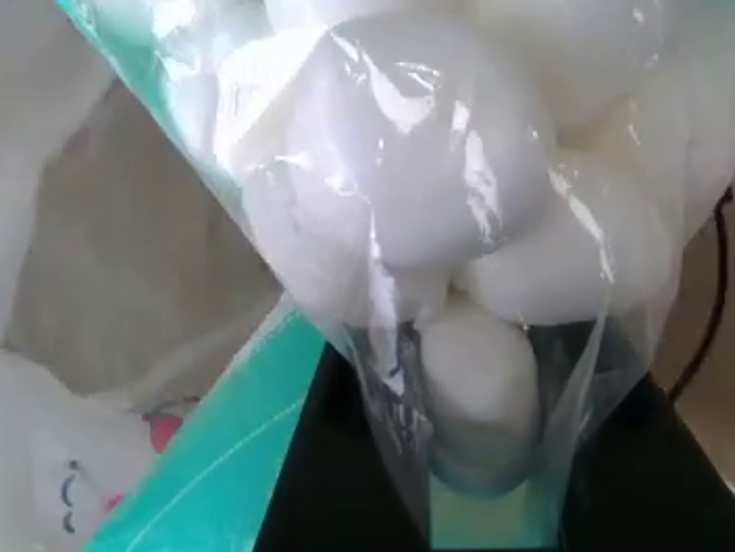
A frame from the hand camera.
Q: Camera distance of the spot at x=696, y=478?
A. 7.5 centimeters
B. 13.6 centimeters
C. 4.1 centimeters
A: A.
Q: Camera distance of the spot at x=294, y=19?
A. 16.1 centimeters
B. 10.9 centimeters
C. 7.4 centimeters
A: C.
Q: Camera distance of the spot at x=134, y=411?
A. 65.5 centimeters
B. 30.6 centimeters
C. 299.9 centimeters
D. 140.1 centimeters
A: B.
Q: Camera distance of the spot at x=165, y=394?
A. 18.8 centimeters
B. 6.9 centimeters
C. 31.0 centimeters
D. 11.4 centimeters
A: C.
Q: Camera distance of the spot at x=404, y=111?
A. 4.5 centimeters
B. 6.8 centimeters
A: B.
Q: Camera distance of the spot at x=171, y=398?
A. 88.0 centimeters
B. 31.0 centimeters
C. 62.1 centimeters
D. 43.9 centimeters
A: B.
